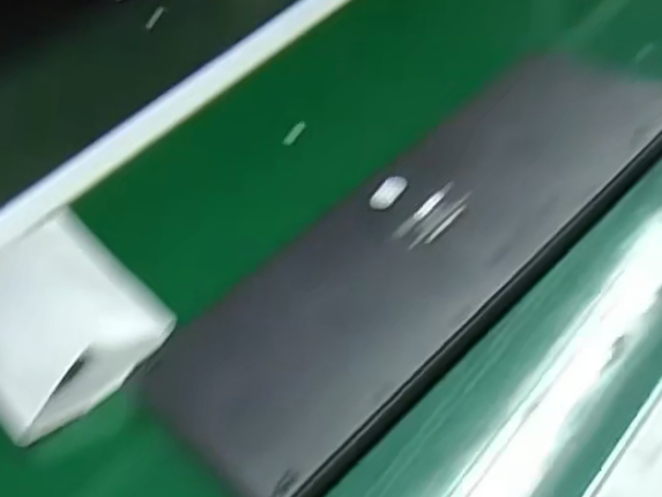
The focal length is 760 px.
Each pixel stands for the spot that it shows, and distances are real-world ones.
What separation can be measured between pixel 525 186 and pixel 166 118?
0.297 meters

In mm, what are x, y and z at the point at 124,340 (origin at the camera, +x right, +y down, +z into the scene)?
(-128, 57, 461)

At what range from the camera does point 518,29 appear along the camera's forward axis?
1183mm

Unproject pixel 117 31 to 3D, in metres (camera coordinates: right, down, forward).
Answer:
(-0.210, -0.213, 0.731)

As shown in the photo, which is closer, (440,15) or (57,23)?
(57,23)

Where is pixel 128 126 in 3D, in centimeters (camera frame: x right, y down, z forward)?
(-17.0, -10.3, 62.6)

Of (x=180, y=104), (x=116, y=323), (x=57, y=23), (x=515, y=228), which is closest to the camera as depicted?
(x=116, y=323)

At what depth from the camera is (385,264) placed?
497 mm

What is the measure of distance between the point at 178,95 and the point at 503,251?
0.312 metres

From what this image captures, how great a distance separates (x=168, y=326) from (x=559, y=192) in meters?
0.281

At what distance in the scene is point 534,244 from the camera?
514 mm

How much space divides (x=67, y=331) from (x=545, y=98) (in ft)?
1.266

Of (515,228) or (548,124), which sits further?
(548,124)

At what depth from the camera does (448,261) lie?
50.3cm

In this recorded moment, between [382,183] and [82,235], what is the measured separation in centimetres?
21.8

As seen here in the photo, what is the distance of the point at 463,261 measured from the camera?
0.504 metres

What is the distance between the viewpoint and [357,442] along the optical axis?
0.418m

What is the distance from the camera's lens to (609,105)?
58.6cm

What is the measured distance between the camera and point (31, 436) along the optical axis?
42.2cm

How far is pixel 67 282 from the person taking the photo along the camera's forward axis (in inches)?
19.50

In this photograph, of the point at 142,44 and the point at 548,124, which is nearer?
the point at 548,124

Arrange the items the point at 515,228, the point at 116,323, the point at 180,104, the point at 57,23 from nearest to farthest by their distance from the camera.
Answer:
the point at 116,323, the point at 515,228, the point at 180,104, the point at 57,23

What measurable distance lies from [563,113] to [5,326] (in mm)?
419
